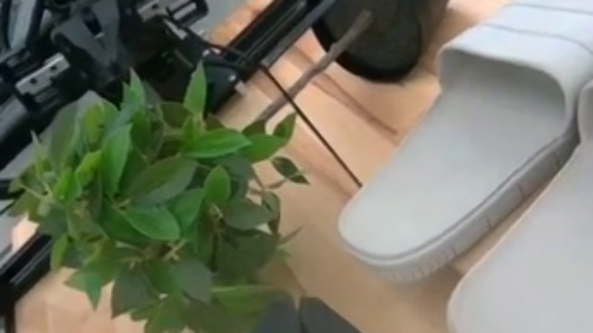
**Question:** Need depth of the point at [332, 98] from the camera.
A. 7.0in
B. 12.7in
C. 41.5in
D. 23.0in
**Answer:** D.

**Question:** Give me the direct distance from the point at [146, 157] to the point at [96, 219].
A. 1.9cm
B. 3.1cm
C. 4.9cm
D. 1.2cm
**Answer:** C.

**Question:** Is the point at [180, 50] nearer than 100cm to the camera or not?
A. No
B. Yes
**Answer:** B.

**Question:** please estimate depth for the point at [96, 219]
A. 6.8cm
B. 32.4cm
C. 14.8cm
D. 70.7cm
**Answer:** B.

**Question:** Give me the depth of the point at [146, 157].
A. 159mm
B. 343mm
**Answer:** B.

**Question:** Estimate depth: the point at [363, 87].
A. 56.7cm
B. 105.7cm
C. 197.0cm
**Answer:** A.

